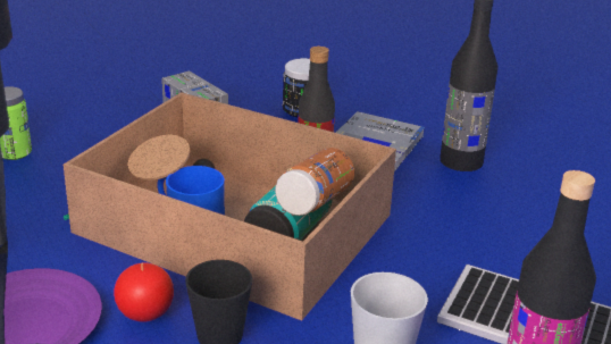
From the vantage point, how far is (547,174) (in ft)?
4.864

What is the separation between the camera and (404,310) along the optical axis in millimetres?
1032

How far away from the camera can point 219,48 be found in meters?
1.952

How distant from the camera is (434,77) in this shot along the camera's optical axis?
1.837 m

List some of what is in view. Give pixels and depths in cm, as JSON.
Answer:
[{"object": "bottle", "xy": [550, 311], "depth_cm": 90.1}, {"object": "keyboard", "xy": [604, 342], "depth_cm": 107.9}, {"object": "jar", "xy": [315, 181], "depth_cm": 114.2}]

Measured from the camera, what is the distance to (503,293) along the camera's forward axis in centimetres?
116.2

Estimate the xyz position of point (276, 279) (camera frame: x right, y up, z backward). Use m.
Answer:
(-0.038, -0.142, -1.105)

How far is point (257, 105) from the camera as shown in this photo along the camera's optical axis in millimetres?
1688

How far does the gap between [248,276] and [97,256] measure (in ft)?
0.947

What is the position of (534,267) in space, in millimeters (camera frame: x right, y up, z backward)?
(240, -100, -902)

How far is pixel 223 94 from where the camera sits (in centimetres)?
155.3

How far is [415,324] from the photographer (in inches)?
38.10
